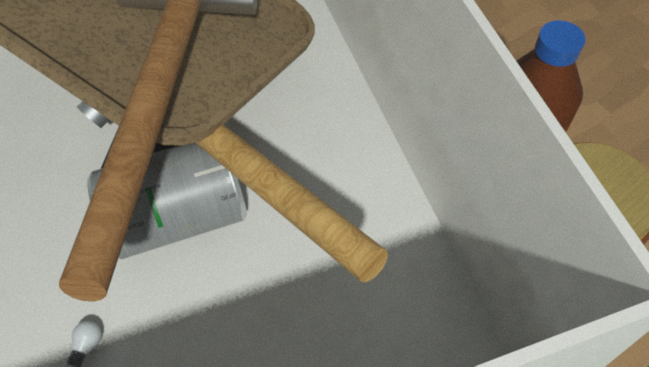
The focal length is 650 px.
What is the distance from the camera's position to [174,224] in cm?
50.1

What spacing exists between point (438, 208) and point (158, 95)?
9.80 inches

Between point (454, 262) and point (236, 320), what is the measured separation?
183 mm

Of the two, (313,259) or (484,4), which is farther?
(484,4)

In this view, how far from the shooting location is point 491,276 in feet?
1.576

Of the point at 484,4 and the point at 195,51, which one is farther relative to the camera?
the point at 484,4

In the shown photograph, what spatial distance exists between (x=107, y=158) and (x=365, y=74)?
12.14 inches

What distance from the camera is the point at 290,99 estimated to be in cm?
63.0

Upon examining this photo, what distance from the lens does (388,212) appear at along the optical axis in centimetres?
56.3

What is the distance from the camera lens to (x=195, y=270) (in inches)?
21.14

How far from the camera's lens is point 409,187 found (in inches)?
22.68

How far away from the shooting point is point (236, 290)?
1.729ft

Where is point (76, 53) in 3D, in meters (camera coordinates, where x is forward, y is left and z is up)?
(0.482, 0.183, 0.096)

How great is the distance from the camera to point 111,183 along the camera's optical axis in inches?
14.85

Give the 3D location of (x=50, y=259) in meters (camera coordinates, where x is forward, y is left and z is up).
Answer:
(0.544, 0.228, -0.063)

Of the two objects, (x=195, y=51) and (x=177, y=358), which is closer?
(x=177, y=358)

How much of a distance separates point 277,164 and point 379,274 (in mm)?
140
